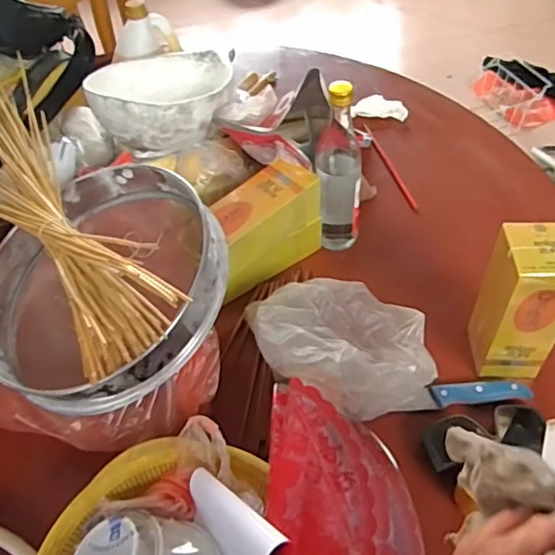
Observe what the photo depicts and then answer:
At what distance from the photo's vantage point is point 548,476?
31.8 cm

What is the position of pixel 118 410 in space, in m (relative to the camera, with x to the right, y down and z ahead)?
(-0.178, 0.147, 0.648)

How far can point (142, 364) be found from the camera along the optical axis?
592 mm

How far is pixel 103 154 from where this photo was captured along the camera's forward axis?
3.138ft

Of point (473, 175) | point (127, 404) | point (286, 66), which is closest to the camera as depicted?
point (127, 404)

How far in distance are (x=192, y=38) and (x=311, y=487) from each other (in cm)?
241.3

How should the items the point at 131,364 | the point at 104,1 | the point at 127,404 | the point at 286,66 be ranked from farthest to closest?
the point at 104,1
the point at 286,66
the point at 127,404
the point at 131,364

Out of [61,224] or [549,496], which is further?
[61,224]

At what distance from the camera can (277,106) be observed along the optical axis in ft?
2.738

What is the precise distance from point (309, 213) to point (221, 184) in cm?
13.7

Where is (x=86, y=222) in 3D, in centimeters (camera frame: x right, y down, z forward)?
(-26.7, -7.8, 78.9)

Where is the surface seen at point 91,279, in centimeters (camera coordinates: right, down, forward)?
(-20.6, 0.1, 62.8)

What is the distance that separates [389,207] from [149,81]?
443 mm

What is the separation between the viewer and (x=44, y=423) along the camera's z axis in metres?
0.677

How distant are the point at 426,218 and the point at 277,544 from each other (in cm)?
59.9

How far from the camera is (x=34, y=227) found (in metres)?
0.685

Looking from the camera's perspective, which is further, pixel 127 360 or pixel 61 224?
pixel 61 224

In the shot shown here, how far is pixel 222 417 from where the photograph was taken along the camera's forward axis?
709 mm

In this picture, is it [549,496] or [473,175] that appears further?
[473,175]

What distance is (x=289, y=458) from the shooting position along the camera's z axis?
538mm

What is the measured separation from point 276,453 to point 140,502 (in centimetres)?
14.4

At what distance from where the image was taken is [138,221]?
77.7 cm

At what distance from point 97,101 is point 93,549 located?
0.565 metres
